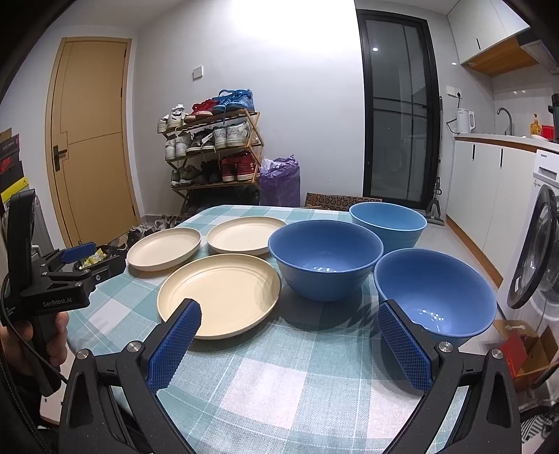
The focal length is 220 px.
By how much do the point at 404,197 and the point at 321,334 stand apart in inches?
78.02

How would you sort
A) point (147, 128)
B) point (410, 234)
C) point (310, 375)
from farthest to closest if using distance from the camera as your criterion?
point (147, 128) > point (410, 234) > point (310, 375)

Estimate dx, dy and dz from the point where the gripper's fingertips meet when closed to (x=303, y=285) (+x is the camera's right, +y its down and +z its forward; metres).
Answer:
(0.017, 0.019, 0.139)

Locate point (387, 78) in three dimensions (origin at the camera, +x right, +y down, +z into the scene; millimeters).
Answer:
(883, -1473, 1363)

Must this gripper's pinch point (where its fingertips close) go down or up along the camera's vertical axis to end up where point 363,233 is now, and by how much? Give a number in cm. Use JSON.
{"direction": "up", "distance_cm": 5.1}

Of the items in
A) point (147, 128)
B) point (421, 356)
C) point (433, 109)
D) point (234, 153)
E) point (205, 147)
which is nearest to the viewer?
point (421, 356)

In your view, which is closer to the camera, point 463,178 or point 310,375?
point 310,375

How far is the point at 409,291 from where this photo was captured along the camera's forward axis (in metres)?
0.277

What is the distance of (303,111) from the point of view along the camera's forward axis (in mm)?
1158

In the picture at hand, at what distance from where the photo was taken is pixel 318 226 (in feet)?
1.248

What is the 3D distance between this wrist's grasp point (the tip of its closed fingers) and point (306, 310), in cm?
18.2

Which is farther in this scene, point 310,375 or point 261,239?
point 261,239

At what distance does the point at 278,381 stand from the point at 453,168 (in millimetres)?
2180

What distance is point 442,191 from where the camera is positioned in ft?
5.337

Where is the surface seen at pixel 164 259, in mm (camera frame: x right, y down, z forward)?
(-281, 41, 425)

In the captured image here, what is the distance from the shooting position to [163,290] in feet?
0.980

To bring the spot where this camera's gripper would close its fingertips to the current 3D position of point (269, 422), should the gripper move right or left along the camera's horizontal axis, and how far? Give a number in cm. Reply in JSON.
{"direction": "left", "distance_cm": 2.0}

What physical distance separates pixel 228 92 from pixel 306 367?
142.8cm

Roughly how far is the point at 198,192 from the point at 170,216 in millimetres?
389

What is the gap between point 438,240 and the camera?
142.1 cm

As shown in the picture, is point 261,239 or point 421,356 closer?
point 421,356

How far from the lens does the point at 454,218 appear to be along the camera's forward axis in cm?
153.3

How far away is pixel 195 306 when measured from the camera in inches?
3.94

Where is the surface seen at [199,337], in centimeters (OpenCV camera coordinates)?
(-10.8, 11.5, 22.4)

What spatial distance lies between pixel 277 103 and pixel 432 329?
1.402 meters

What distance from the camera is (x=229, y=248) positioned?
18.71 inches

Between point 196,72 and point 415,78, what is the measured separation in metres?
1.895
